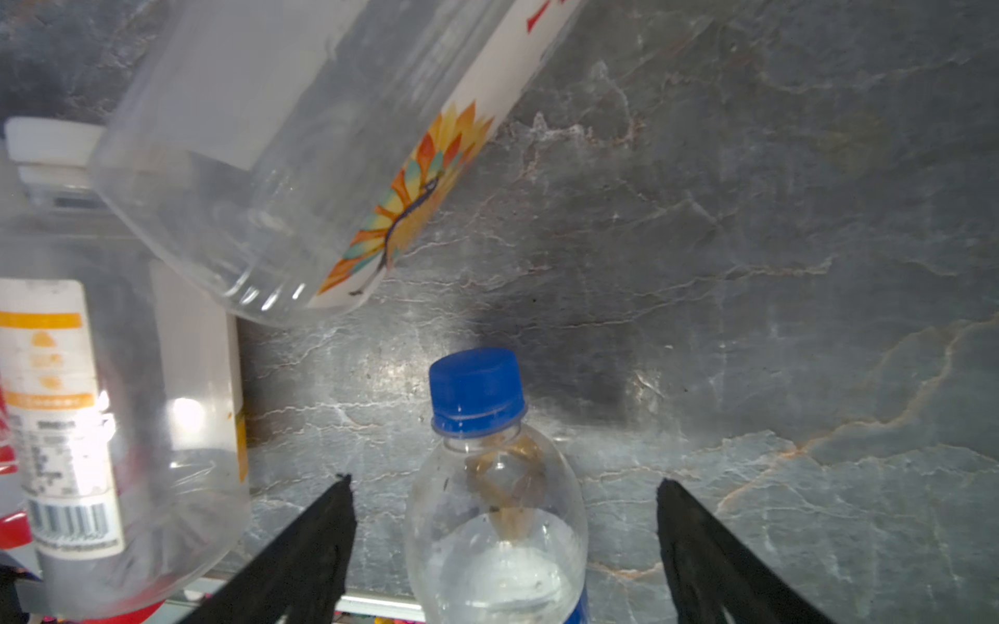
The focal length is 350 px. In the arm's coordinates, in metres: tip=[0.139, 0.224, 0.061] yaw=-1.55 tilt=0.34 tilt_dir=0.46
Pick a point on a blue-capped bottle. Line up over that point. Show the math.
Blue-capped bottle: pixel (495, 540)
Where the gripper would land: (508, 463)
Error right in the image ~ -0.002 m
Error up in the image ~ -0.018 m
Image right, in the arm's axes = (cos(yaw), sin(yaw)) = (cos(-1.55), sin(-1.55)) = (0.021, -1.000)
Image up, in the arm's axes = (-sin(yaw), cos(yaw)) = (1.000, 0.021)
Move = error right * image right + error up * image up = -0.002 * (0.021, -1.000) + (-0.018) * (1.000, 0.021) = (-0.018, 0.002) m
Target = tip + move = (0.139, 0.224) + (-0.018, 0.002) = (0.121, 0.226) m
Length of the move = sqrt((-0.018)**2 + 0.002**2) = 0.018 m
Already lined up (within 0.02 m)? 0.018 < 0.02, so yes
